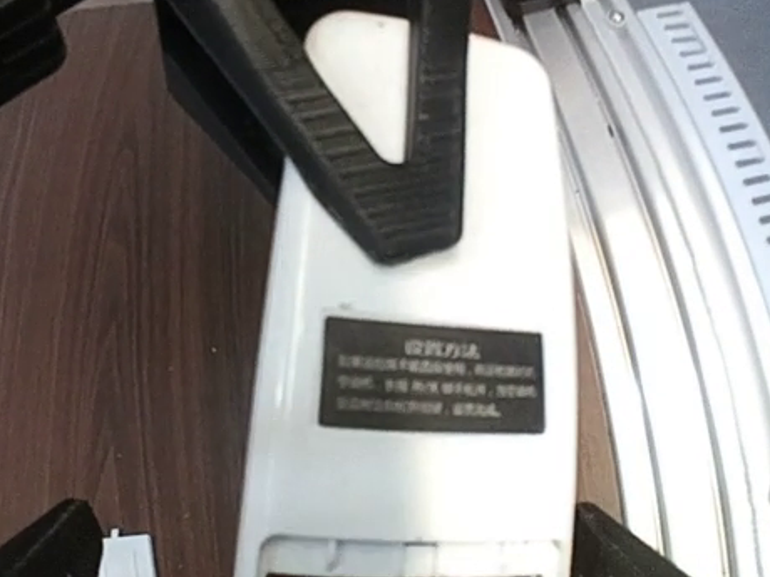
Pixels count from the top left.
If the image is covered over from the top downward, is the black label at (x=432, y=373) hidden before the remote control at (x=442, y=283)?

no

If this photo were turned upside down, which would then appear higher in it: the black label at (x=432, y=373) or the remote control at (x=442, y=283)?

the black label

